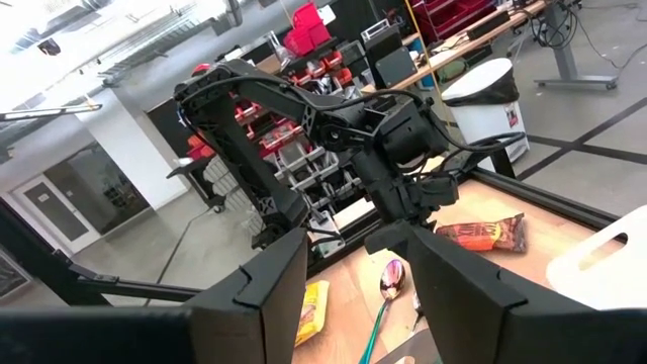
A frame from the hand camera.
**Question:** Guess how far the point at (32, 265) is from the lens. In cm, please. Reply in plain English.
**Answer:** The point at (32, 265) has a depth from the camera of 52.6 cm.

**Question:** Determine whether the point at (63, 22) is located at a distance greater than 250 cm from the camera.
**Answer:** yep

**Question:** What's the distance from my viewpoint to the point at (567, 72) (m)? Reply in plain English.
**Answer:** In camera coordinates, the point at (567, 72) has a depth of 2.655 m.

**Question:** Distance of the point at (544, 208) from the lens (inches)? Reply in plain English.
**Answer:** Measured from the camera, the point at (544, 208) is 18.9 in away.

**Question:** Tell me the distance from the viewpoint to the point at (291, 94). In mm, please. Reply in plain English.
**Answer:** Seen from the camera, the point at (291, 94) lies at a depth of 456 mm.

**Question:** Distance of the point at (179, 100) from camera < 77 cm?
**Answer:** yep

